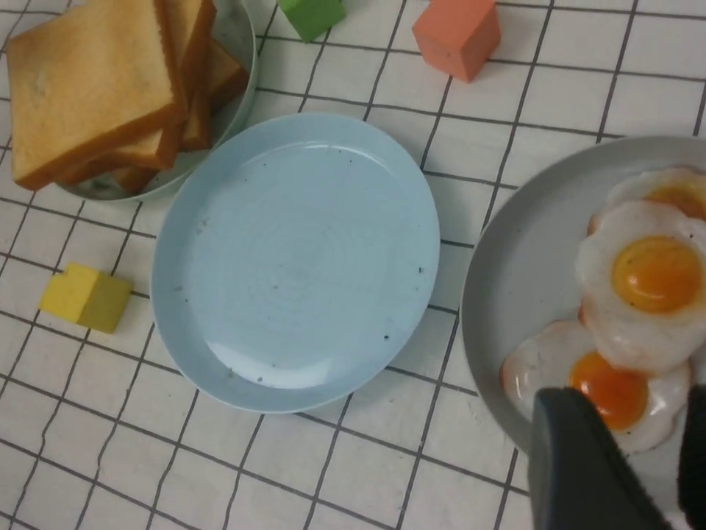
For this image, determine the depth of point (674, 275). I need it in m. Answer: Estimated at 0.32 meters.
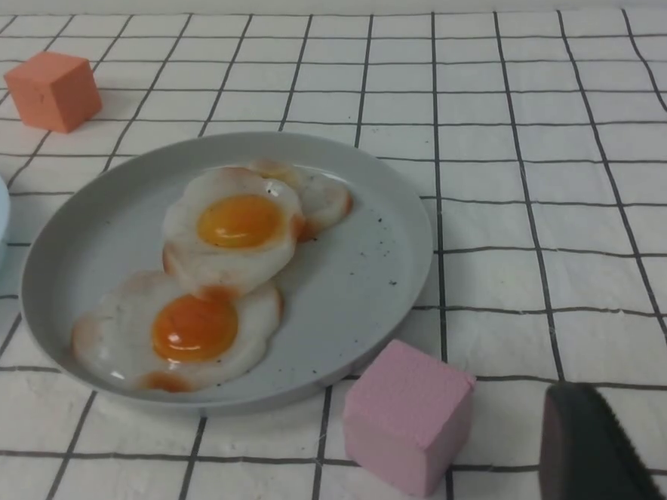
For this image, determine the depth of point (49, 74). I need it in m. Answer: Estimated at 0.43 meters.
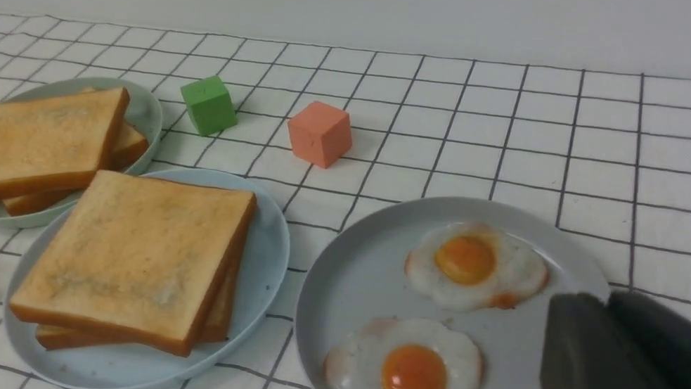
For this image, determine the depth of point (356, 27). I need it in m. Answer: Estimated at 0.63 meters.
